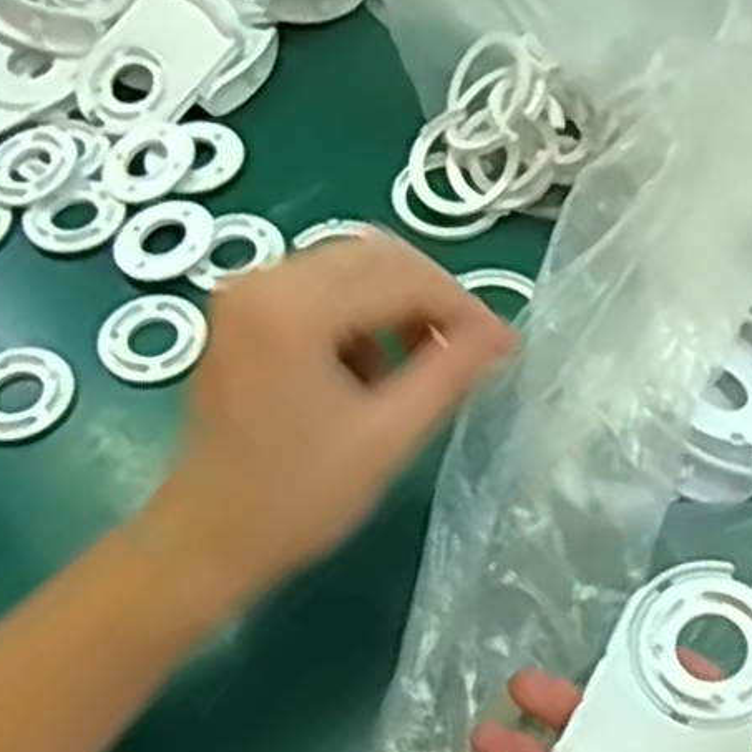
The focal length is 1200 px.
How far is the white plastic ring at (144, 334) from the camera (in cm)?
50.8
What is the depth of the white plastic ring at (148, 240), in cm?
53.3
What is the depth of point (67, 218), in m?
0.543
